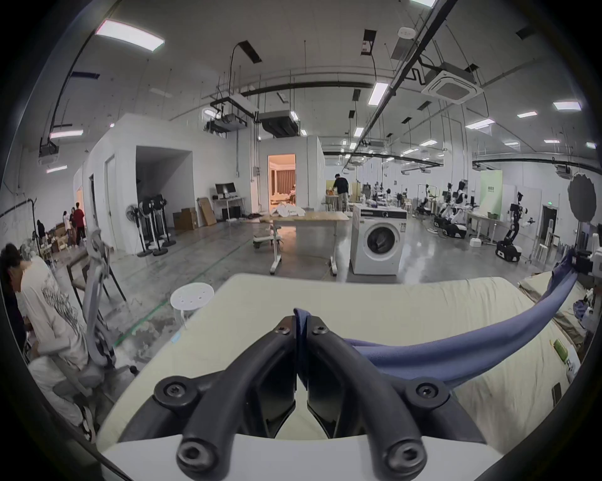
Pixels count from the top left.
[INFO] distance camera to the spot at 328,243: 3.46 metres
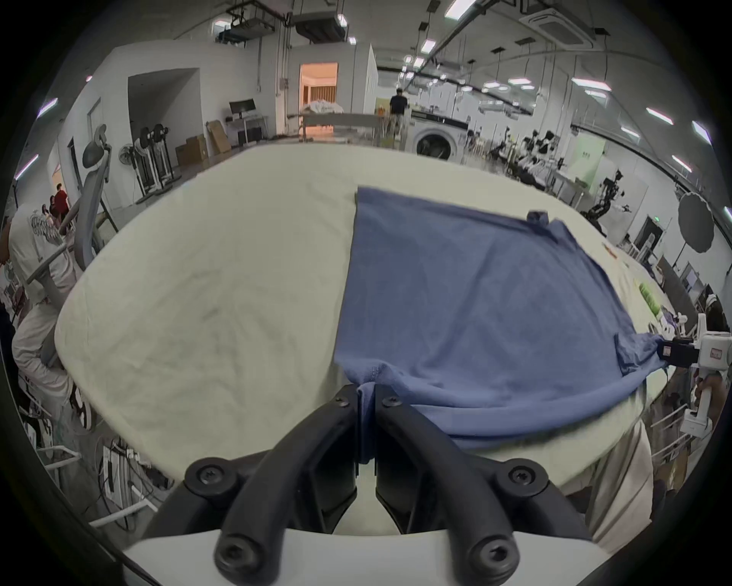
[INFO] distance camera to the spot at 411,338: 0.21 metres
